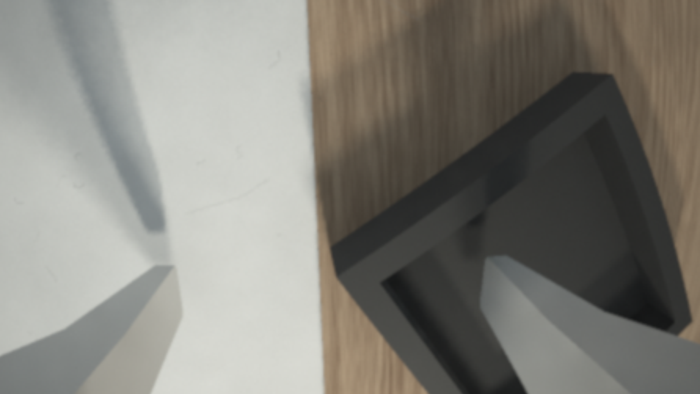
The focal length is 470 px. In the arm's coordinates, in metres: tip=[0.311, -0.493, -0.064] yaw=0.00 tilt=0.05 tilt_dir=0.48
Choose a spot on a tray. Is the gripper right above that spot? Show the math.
Tray: pixel (543, 226)
Where the gripper would land: (329, 273)
Gap right in the picture ≈ 0.065 m
Gap up in the picture ≈ 0.011 m
Picture right, in the arm's axes = (cos(yaw), sin(yaw)) = (cos(0.00), sin(0.00)) = (1.000, 0.000)
Picture up, in the arm's axes = (-sin(yaw), cos(yaw)) = (0.000, 1.000)
Move = gap right × picture right + gap up × picture up = 0.065 × (1.000, 0.000) + 0.011 × (0.000, 1.000) = (0.065, 0.011) m
Target = tip + move = (0.311, -0.493) + (0.065, 0.011) = (0.376, -0.482) m
Distance to move = √(0.065² + 0.011²) = 0.066 m
Lined up (within 0.02 m)? 0.066 ≥ 0.02, so no
